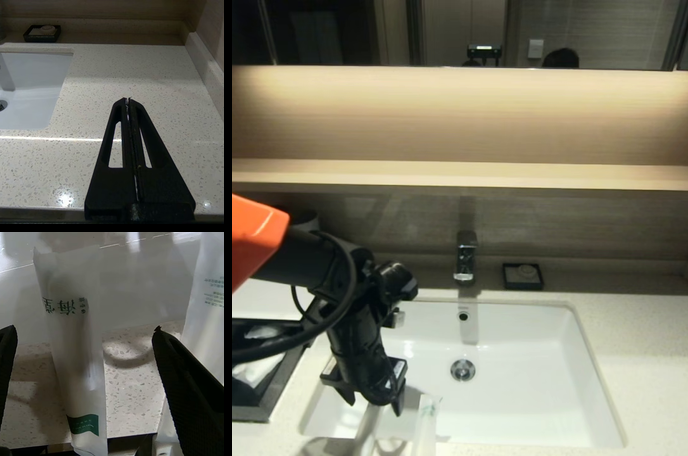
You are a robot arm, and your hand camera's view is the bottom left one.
What's the depth of the spot at x=202, y=410 in this frame? (Unit: metres)
Answer:
0.087 metres
What's the z-distance of the spot at x=107, y=267 from the camera? (Unit: metres)
Answer:
0.234 metres
The spot at x=133, y=237 is how far from the camera? (Unit: metres)
Answer:
0.249 metres
Report the depth value at the spot at x=23, y=261. (Unit: metres)
Answer:
0.232 metres
Distance of the spot at x=28, y=377 from the lens? (Unit: metres)
Answer:
0.170 metres
Tell me the distance between the spot at x=202, y=410 and the spot at x=155, y=388. (Unit: metres)
Answer:
0.115 metres
Calculate the distance from the spot at x=107, y=267 to the spot at x=133, y=237. (Unit: metres)
Answer:
0.044 metres
For this image, is the camera closer to the spot at x=59, y=259 or not, when compared with the spot at x=155, y=388? Write 1 for yes and 0 for no.
Answer:
1
